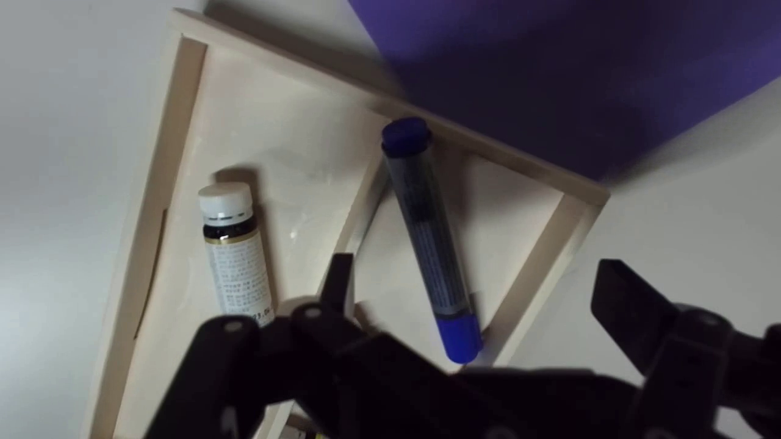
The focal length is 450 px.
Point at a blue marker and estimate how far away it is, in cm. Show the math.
Pixel: (431, 238)
Opposite edges: (412, 246), (452, 236)
Size in pixels = √((452 - 412)² + (246 - 236)²) = 41 px
Actual size ≈ 1.7 cm
Distance from the camera = focal length × actual size / size in pixels = 450 × 1.7 / 41 = 18.7 cm
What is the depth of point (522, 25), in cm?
18.4
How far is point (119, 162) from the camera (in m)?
0.20
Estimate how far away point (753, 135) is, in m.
0.20
